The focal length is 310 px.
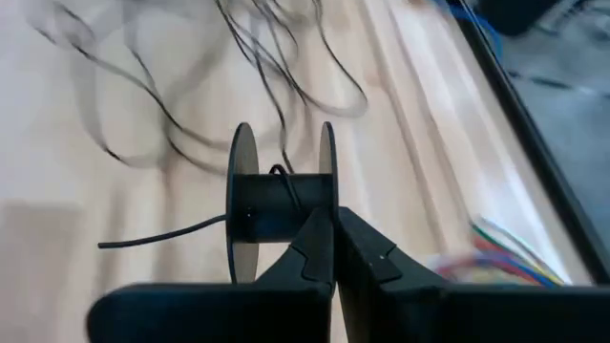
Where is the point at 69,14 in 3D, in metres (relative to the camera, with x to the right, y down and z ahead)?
(-0.223, -0.148, 0.286)

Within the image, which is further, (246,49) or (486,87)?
(486,87)

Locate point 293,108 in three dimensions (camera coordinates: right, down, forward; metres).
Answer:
(-0.012, -0.066, 0.321)

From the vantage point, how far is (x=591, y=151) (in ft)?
6.877

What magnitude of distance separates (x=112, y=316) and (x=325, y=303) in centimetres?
2.4

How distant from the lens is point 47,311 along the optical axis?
0.599 ft

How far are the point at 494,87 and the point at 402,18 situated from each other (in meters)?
0.177

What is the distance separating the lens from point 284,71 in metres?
0.343

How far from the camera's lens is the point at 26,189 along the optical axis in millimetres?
208

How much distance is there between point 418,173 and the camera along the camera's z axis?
33.6 cm

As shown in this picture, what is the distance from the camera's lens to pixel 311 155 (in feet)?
0.987

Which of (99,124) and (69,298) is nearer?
(69,298)

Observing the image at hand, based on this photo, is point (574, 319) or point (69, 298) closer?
point (574, 319)

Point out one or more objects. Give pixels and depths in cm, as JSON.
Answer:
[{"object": "spool", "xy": [282, 205], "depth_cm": 11.5}]

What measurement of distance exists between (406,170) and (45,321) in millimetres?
316

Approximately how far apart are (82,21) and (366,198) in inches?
12.51

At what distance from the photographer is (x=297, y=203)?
0.375 ft

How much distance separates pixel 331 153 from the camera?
0.117 meters
